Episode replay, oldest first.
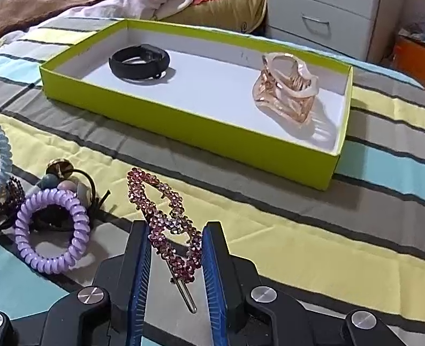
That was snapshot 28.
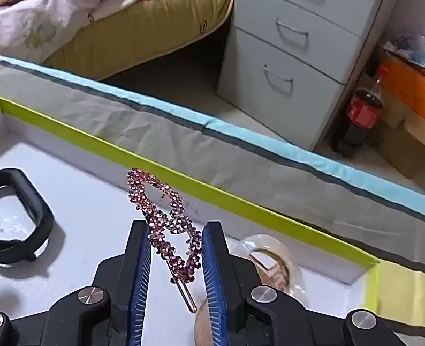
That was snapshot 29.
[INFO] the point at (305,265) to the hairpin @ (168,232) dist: 103 millimetres.
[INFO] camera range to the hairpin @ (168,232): 133 millimetres.
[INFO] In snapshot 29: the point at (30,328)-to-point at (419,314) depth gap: 118 millimetres.
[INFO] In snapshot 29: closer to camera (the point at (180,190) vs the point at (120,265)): The point at (120,265).
